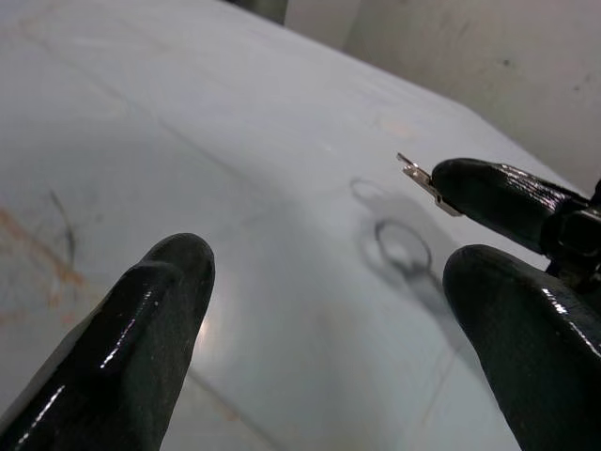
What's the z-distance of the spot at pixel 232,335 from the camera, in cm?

13.6cm.

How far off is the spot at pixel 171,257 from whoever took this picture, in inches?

3.3in.

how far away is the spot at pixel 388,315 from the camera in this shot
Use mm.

179mm.

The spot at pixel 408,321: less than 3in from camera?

No.

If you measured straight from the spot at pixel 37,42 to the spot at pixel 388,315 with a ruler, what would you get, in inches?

11.1in.

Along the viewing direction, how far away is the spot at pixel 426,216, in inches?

11.2in.

